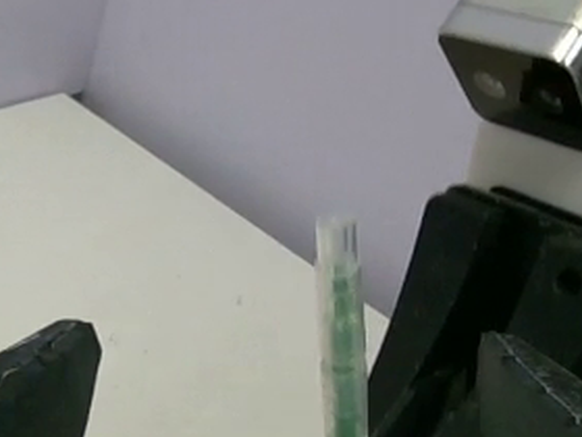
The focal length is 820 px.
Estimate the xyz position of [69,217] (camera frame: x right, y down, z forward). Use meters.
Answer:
(-0.218, -0.001, 0.815)

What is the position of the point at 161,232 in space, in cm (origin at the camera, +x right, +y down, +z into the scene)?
(-13.4, 1.5, 85.0)

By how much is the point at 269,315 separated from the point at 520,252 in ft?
1.955

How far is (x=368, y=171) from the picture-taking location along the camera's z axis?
34.50 inches

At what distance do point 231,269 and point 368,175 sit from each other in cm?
17.8

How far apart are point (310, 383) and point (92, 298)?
212mm

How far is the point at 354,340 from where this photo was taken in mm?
176

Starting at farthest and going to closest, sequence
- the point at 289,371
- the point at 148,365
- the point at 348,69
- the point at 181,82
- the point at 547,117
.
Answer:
the point at 181,82
the point at 348,69
the point at 289,371
the point at 148,365
the point at 547,117

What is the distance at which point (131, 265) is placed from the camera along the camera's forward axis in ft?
2.591

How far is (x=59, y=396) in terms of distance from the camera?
0.132 meters

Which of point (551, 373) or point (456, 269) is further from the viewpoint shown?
point (456, 269)

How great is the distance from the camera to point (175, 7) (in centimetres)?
93.1

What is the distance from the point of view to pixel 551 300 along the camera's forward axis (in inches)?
7.85

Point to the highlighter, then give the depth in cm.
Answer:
[341,417], 18.2 cm

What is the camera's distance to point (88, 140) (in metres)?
0.938

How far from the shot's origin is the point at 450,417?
0.718 feet

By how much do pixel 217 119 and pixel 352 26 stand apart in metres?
0.206

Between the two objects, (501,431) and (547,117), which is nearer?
(501,431)
